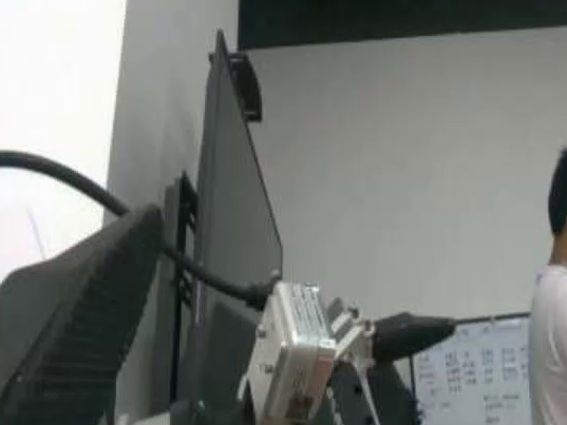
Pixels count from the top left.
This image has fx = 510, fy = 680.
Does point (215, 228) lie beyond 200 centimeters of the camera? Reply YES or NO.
NO
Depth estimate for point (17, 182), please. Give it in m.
1.026
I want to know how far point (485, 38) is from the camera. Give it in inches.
129.3
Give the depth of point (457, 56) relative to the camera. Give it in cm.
327.7
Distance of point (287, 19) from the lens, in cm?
335.7
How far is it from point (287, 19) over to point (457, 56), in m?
1.120
